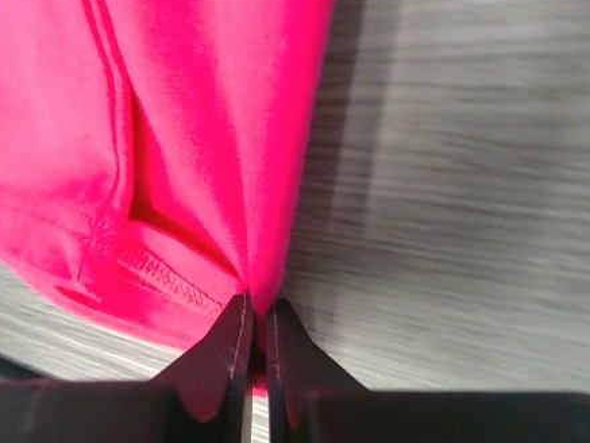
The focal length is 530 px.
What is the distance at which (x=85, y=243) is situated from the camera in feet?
0.573

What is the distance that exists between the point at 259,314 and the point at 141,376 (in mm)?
103

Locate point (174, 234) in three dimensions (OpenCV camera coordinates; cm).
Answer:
(-3.6, 0.4, 15.8)

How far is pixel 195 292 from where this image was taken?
0.157m

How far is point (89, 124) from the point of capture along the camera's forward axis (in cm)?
16.0

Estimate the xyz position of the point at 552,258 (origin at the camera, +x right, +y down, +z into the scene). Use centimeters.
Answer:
(5.4, 0.8, 11.4)

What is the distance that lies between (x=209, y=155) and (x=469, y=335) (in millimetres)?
80

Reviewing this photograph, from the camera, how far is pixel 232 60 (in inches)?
5.03

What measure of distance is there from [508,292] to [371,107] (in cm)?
5.2

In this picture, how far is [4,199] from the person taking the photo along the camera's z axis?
0.647ft

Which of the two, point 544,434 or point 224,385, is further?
point 224,385

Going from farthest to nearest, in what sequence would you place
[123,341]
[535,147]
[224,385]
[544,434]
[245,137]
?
1. [123,341]
2. [245,137]
3. [535,147]
4. [224,385]
5. [544,434]

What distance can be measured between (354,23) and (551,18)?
0.124 ft

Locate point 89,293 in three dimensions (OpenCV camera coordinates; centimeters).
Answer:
(-7.1, 2.5, 17.8)

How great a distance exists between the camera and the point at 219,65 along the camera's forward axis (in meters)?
0.131

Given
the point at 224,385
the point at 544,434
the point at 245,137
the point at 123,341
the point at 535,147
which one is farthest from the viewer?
the point at 123,341

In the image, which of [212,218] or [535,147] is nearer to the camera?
[535,147]

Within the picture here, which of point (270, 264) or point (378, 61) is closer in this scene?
point (378, 61)

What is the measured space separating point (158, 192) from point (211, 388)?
0.086 meters

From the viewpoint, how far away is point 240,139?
133mm

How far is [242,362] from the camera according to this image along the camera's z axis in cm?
10.2

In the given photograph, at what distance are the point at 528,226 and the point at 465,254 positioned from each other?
0.015 m

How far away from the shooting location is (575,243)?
0.361ft
